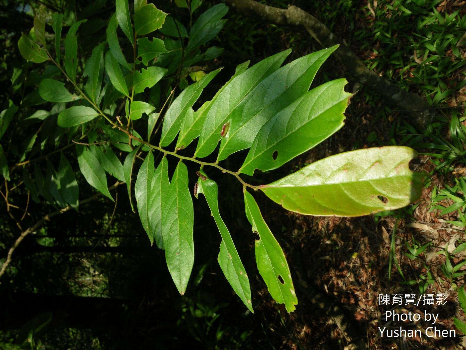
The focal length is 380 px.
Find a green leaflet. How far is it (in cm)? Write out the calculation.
Location: (351, 184)
Endpoints: (267, 195), (422, 174)
Size in the image = √((422 - 267)² + (195 - 174)²) = 156 px
Actual size ≈ 11.0 cm
Distance = focal length · actual size / size in the image = 380 · 11.0 / 156 = 26.8 cm
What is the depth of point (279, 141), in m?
0.298
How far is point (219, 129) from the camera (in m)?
0.347
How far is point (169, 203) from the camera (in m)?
0.368
